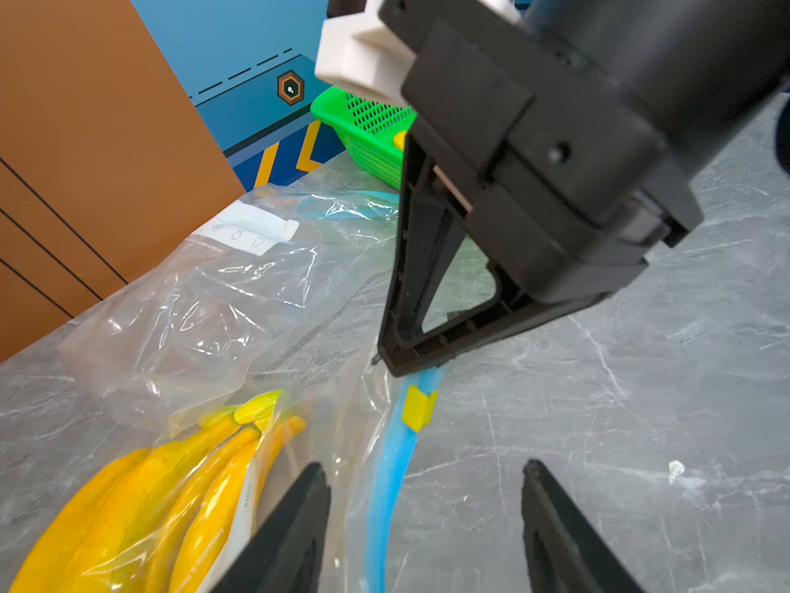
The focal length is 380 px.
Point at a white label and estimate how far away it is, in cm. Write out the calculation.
Pixel: (243, 226)
Opposite edges: (239, 250), (254, 206)
Size in the image = sqrt((254 - 239)**2 + (250 - 206)**2) = 46 px
True size ~ 4.8 cm
Depth = focal length * true size / size in the image = 380 * 4.8 / 46 = 39.7 cm
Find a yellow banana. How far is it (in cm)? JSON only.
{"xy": [33, 587], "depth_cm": 19.4}
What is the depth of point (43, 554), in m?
0.206
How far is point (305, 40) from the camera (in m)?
0.570
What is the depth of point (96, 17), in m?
0.424
